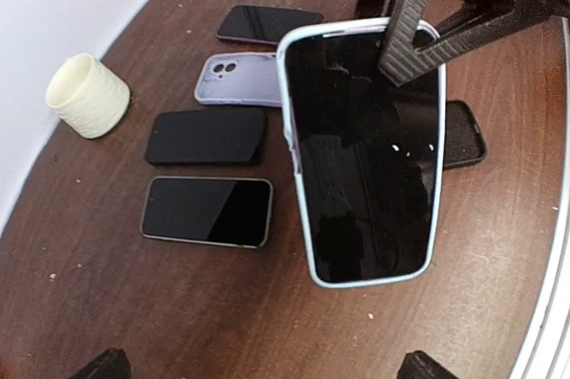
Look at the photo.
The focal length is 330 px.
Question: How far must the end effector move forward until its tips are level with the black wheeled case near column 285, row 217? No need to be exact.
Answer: I can't spot any black wheeled case.

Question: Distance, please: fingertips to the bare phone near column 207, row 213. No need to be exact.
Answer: It's 26 cm.

